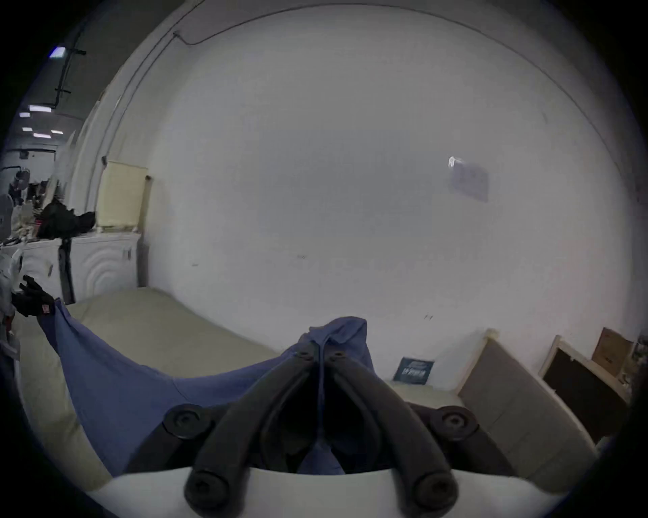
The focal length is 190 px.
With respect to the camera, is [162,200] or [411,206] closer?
[411,206]

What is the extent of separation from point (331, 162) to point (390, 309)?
0.682m

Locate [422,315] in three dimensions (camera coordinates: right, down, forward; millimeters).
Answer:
(447, 257, 778)

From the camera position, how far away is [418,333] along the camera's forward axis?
0.786 m

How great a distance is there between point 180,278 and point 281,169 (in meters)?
0.801

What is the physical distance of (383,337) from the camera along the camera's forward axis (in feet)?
2.639

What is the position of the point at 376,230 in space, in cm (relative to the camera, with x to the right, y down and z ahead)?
(21.4, -11.7, 76.6)

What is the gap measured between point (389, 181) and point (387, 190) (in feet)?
0.139

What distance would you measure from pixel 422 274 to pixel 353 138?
0.670 metres

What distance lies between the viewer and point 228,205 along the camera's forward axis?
80.9 cm

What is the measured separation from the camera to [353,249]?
2.565 ft

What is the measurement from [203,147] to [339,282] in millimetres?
1009

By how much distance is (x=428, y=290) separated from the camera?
76.9 centimetres

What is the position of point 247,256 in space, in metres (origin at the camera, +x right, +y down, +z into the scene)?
(-0.348, -0.015, 0.826)

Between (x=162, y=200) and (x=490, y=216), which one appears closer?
(x=490, y=216)

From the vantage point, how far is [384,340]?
2.642 ft

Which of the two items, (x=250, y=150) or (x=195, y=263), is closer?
(x=250, y=150)

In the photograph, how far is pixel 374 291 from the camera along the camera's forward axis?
2.598 ft

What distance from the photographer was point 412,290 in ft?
2.545

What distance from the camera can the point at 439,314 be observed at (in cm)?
77.4

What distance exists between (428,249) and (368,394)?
0.821 meters
